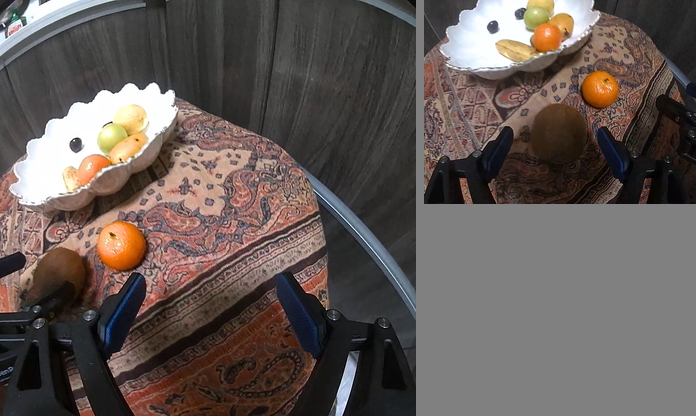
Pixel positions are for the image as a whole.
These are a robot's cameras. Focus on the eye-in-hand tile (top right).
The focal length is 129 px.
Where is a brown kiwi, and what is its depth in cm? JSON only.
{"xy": [559, 132], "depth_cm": 10.8}
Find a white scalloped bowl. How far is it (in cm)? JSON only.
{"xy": [473, 54], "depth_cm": 18.8}
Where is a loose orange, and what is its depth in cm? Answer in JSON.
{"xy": [600, 89], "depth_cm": 14.1}
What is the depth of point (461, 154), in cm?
13.0
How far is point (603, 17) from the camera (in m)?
0.26
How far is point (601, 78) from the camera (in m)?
0.14
